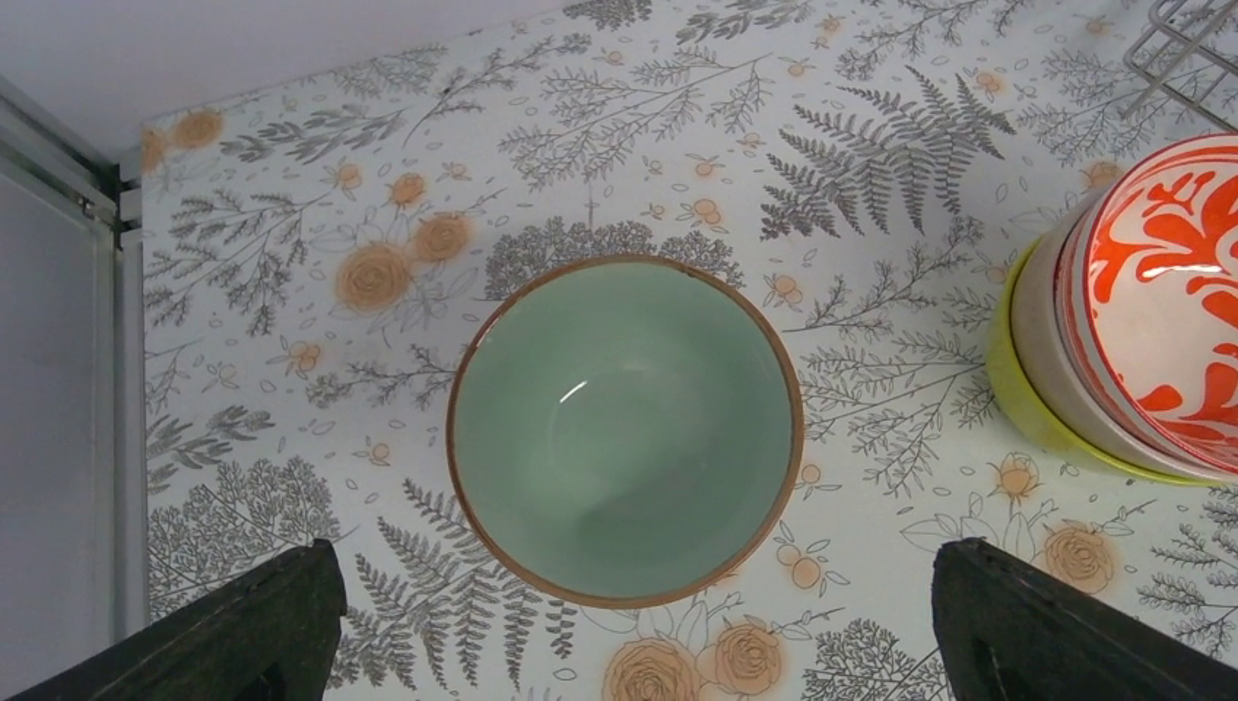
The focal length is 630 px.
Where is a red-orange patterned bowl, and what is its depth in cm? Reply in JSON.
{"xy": [1167, 292], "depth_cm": 24.8}
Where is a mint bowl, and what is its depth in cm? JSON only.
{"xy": [625, 428], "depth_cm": 25.3}
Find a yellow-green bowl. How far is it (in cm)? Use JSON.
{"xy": [1044, 424], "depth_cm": 24.0}
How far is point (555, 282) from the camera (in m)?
0.231
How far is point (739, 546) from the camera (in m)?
0.198
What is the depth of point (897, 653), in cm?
25.4
